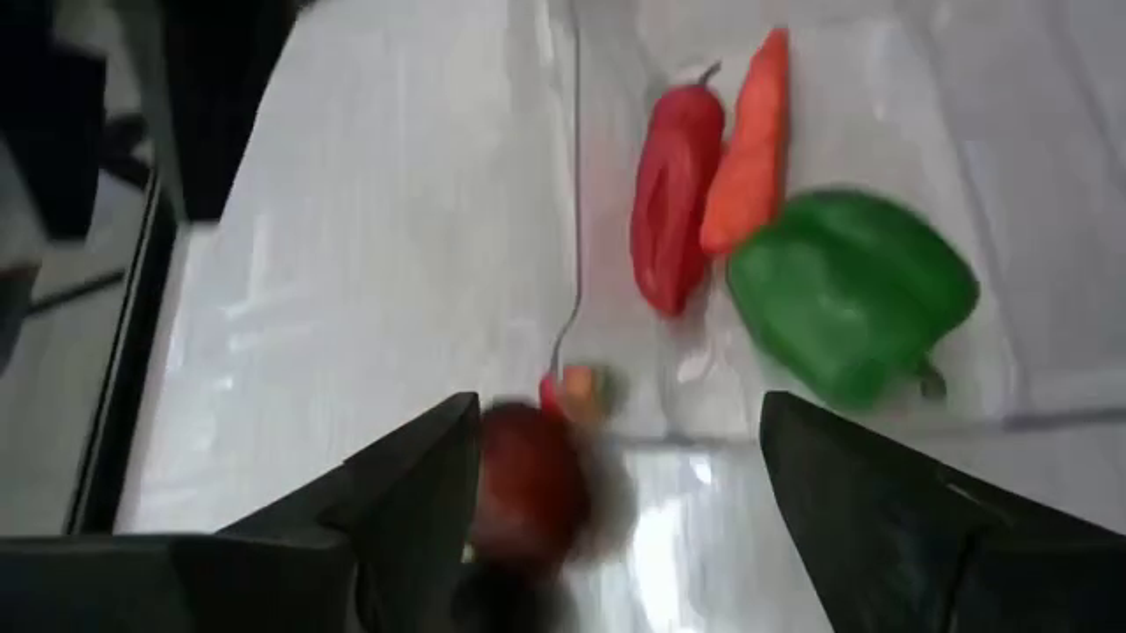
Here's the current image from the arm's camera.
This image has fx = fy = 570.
Q1. camera frame is x right, y down, z forward. where is the carrot, in cm?
A1. (8.2, -8.3, 26.0)

Q2. Roughly where is the green pepper relative to the camera, in cm? Use x right, y down, z forward for the axes and give x, y, z.
A2. (9.7, -0.2, 19.2)

Q3. Where in 3D space is the red chili, relative to the camera? Use the camera axes x right, y down, z forward and give the answer in cm.
A3. (4.6, -5.6, 25.4)

